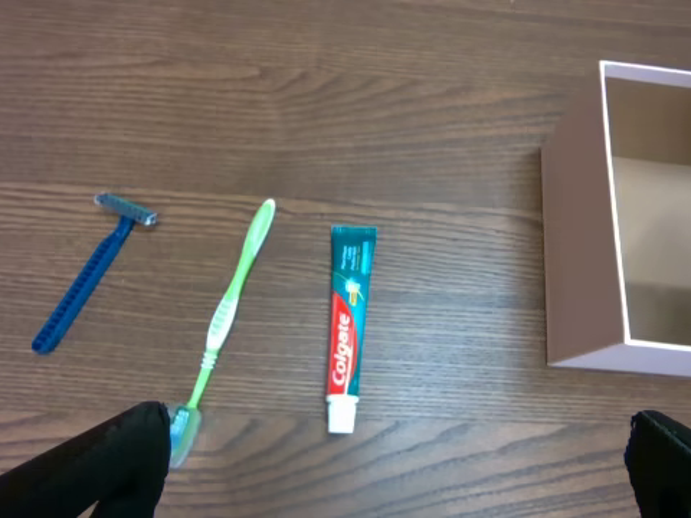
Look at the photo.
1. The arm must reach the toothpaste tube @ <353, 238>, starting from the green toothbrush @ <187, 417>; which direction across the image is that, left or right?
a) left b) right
b)
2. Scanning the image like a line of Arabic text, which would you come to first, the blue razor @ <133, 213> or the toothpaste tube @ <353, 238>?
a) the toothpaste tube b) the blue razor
a)
